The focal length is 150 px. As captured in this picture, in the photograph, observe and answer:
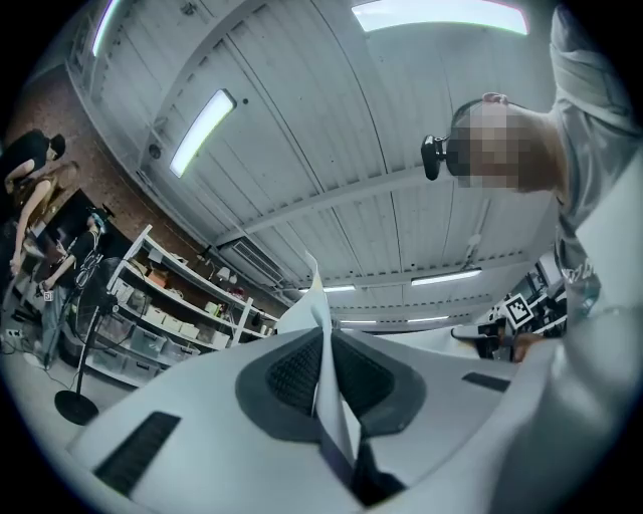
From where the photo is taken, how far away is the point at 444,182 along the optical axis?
1.313 metres

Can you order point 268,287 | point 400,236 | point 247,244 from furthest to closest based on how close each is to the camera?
1. point 268,287
2. point 247,244
3. point 400,236

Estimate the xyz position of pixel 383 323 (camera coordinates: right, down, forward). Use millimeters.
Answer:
(2314, 2652, 5536)

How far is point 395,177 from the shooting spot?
1.303 m

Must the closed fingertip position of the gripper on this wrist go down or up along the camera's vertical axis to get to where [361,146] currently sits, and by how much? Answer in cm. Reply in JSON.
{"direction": "up", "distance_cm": 111.6}

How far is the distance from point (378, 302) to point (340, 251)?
251.7 cm

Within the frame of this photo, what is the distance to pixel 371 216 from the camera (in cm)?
190.1

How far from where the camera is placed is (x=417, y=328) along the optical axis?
5.052 meters

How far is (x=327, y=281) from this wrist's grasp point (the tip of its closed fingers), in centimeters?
338.0

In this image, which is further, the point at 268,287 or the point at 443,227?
the point at 268,287

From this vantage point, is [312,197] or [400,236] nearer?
[312,197]

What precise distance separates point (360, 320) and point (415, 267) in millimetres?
3014

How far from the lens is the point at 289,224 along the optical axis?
223.9 centimetres

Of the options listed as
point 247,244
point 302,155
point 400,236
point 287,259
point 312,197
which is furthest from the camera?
point 287,259

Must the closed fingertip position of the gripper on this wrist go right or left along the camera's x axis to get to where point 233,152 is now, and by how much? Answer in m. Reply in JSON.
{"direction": "left", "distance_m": 1.060}

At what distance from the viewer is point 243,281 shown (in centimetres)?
320.7

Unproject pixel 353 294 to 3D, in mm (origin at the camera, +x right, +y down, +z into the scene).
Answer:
(753, 1005, 3959)

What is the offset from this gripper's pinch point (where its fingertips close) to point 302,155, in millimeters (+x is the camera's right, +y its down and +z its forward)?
(-236, -1111, 1276)

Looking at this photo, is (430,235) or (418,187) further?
(430,235)

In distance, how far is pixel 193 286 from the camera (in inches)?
85.40

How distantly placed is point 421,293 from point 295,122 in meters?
4.163

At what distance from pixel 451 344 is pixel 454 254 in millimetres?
2758

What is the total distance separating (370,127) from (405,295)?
373.8cm

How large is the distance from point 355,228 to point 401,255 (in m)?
0.999

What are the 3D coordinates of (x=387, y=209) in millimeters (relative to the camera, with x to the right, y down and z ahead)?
(777, -600, 1769)

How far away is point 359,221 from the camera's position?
200.2cm

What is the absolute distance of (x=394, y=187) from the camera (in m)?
1.308
